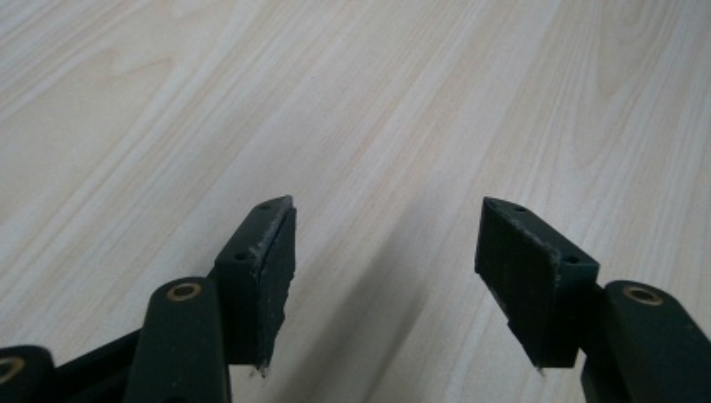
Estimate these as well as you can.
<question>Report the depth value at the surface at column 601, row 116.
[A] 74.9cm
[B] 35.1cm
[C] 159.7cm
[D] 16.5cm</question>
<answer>[D]</answer>
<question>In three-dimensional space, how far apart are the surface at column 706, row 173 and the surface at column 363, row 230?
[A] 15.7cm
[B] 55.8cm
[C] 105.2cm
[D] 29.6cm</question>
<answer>[A]</answer>
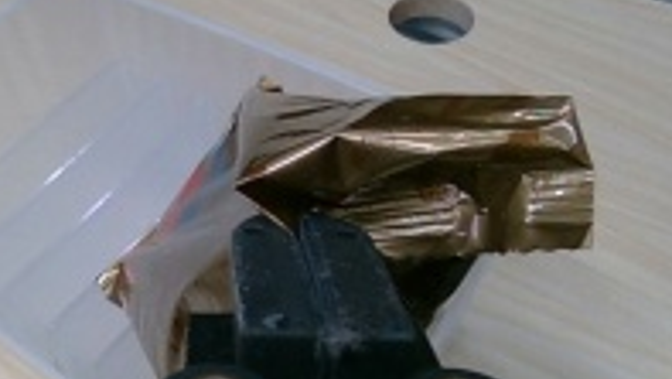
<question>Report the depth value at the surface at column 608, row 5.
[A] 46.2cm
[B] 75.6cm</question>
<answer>[A]</answer>
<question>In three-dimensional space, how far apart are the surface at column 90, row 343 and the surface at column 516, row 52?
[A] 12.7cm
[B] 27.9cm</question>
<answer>[B]</answer>
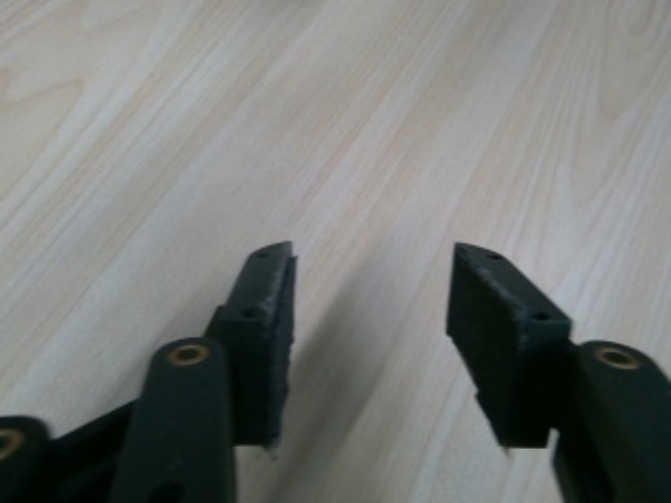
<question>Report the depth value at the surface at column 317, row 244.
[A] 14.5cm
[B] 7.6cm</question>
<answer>[A]</answer>
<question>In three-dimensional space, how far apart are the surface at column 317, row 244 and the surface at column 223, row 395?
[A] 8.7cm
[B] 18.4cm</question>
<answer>[A]</answer>
